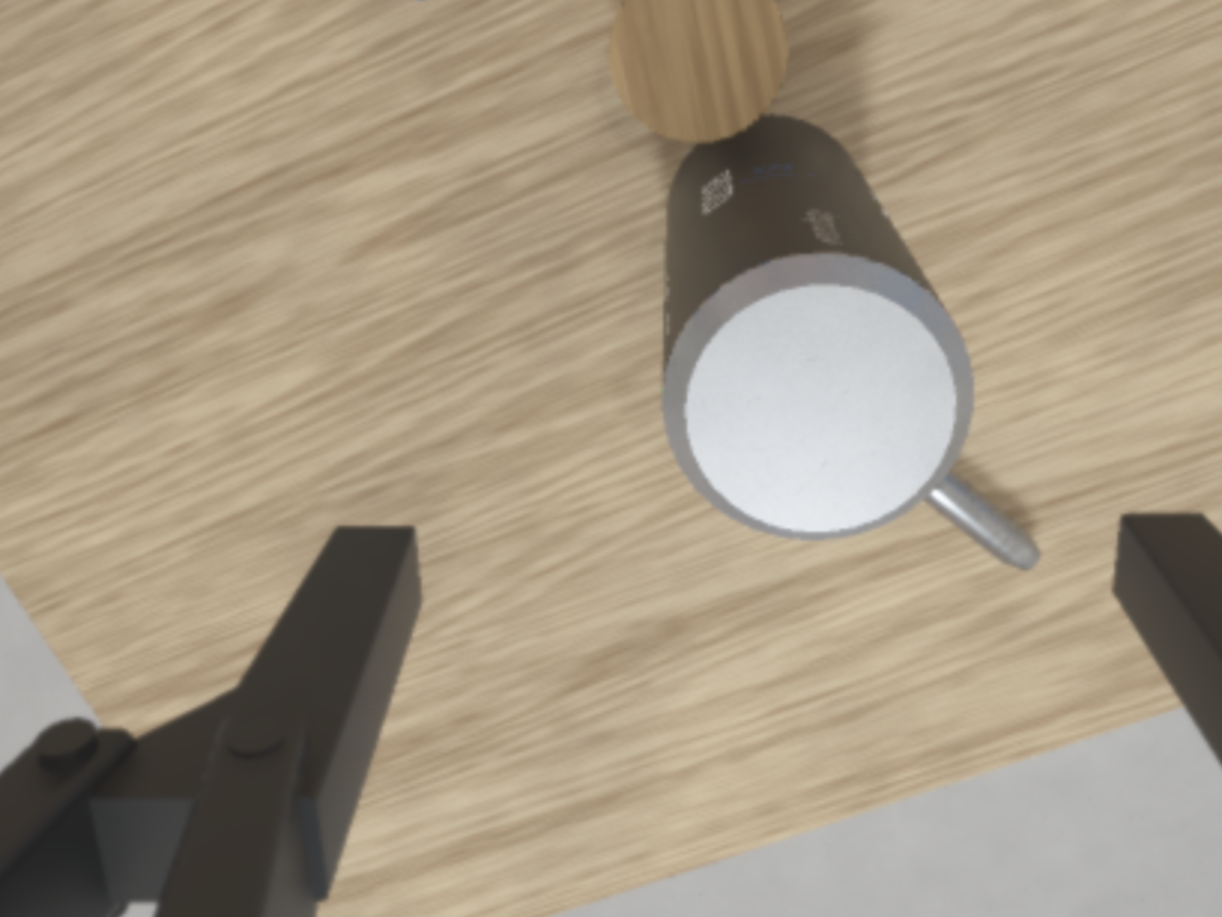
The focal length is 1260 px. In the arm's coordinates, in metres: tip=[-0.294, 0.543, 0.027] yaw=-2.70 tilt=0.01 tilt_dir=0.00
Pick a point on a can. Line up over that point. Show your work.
Can: pixel (802, 342)
Spot straight below the gripper: (734, 323)
Offset right in the image ≈ 0.011 m
Offset up in the image ≈ -0.003 m
Image right, in the arm's axes = (cos(yaw), sin(yaw)) = (cos(-2.70), sin(-2.70)) = (-0.904, -0.427)
Image up, in the arm's axes = (-sin(yaw), cos(yaw)) = (0.427, -0.904)
Move = offset right * image right + offset up * image up = 0.011 * (-0.904, -0.427) + (-0.003) * (0.427, -0.904) = (-0.011, -0.002) m
New position = tip + move = (-0.294, 0.543) + (-0.011, -0.002) = (-0.305, 0.541) m
Distance to move = sqrt((-0.011)^2 + (-0.002)^2) = 0.011 m
Already lined up (within 0.02 m)? 0.011 < 0.02, so yes
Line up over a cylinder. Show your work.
Cylinder: pixel (697, 46)
Spot straight below the gripper: (734, 323)
Offset right in the image ≈ -0.005 m
Offset up in the image ≈ 0.034 m
Image right, in the arm's axes = (cos(yaw), sin(yaw)) = (cos(-2.70), sin(-2.70)) = (-0.904, -0.427)
Image up, in the arm's axes = (-sin(yaw), cos(yaw)) = (0.427, -0.904)
Move = offset right * image right + offset up * image up = -0.005 * (-0.904, -0.427) + 0.034 * (0.427, -0.904) = (0.019, -0.029) m
New position = tip + move = (-0.294, 0.543) + (0.019, -0.029) = (-0.275, 0.514) m
Distance to move = sqrt(0.019^2 + (-0.029)^2) = 0.035 m
Already lined up (within 0.02 m)? 0.035 >= 0.02, so no
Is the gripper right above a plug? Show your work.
Plug: pixel (984, 521)
Spot straight below the gripper: (734, 323)
Offset right in the image ≈ 0.075 m
Offset up in the image ≈ -0.104 m
Image right, in the arm's axes = (cos(yaw), sin(yaw)) = (cos(-2.70), sin(-2.70)) = (-0.904, -0.427)
Image up, in the arm's axes = (-sin(yaw), cos(yaw)) = (0.427, -0.904)
Move = offset right * image right + offset up * image up = 0.075 * (-0.904, -0.427) + (-0.104) * (0.427, -0.904) = (-0.112, 0.062) m
New position = tip + move = (-0.294, 0.543) + (-0.112, 0.062) = (-0.406, 0.605) m
Distance to move = sqrt((-0.112)^2 + 0.062^2) = 0.128 m
Lined up (within 0.02 m)? 0.128 >= 0.02, so no
